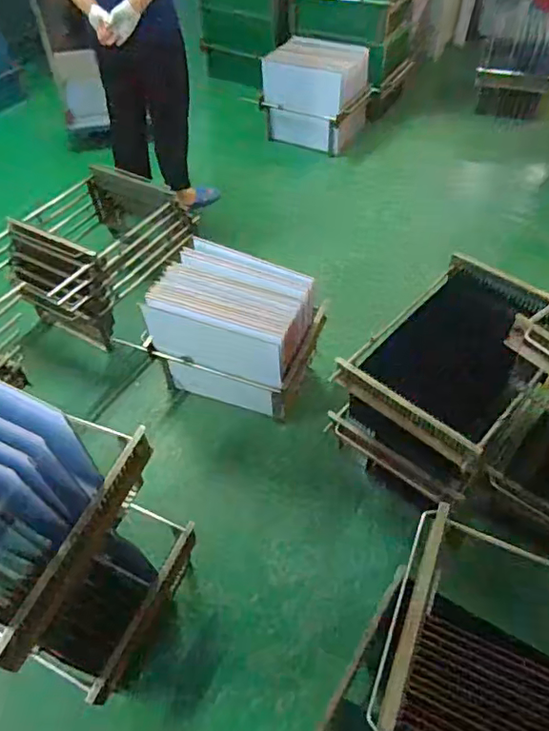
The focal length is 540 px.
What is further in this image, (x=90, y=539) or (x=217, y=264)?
(x=217, y=264)

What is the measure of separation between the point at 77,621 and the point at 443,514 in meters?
0.737

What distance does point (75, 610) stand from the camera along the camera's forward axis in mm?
1025

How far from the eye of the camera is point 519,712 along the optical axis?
2.865 ft

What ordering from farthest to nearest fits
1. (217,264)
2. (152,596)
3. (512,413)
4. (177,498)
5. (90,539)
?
(177,498), (217,264), (512,413), (152,596), (90,539)

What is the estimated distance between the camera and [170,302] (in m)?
1.698

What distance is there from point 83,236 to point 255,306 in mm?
1081

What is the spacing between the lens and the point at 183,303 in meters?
1.700

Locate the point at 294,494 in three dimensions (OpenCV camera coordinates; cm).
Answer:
(7.0, 44.2, 184.0)

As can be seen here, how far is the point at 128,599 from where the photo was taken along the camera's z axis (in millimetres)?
1175

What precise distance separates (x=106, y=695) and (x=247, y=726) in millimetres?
359

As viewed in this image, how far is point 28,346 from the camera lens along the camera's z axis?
212.5 cm

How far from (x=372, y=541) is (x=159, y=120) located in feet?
6.519

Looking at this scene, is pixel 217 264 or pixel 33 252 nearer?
pixel 217 264

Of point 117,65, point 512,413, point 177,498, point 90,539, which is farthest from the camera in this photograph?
point 117,65

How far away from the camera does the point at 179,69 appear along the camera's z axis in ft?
7.488

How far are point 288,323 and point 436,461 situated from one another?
0.583 m

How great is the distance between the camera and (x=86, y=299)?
6.206ft

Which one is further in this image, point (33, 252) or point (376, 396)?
point (33, 252)

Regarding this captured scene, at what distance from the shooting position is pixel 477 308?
1.762 m

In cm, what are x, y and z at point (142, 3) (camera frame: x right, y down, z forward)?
(-48.7, -133.9, 198.6)

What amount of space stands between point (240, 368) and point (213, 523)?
571mm

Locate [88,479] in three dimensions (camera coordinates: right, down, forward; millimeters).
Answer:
(-336, 206, 971)
